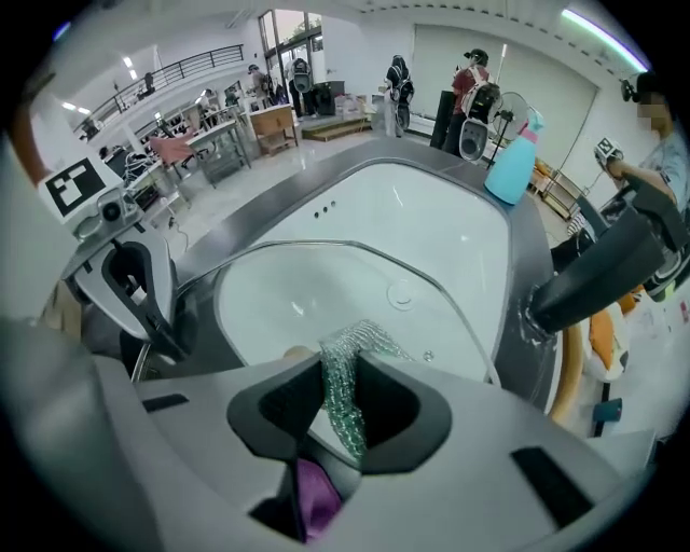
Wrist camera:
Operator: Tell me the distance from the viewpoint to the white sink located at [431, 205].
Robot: 30.2 centimetres
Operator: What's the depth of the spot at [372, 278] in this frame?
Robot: 31.7 centimetres
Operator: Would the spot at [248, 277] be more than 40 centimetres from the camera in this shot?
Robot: no
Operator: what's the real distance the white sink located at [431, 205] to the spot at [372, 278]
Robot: 19.9 centimetres
